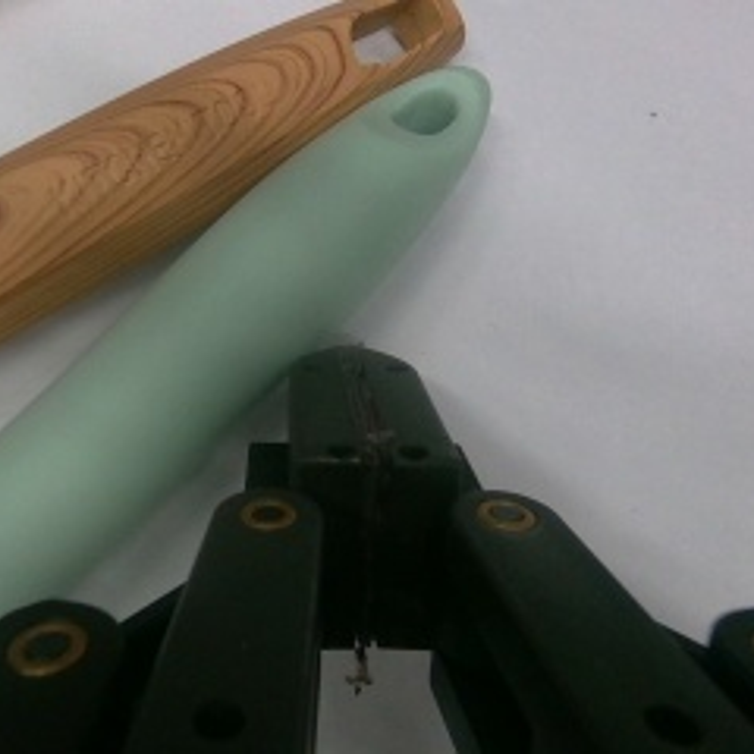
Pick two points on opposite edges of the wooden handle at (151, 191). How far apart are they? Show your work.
Actual size ≈ 2.4 cm
Edges: (103, 103), (179, 241)
Size in pixels = √((179 - 103)² + (241 - 103)²) = 158 px
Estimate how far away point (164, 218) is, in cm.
10.8
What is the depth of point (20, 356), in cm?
11.4
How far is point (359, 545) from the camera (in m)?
0.076
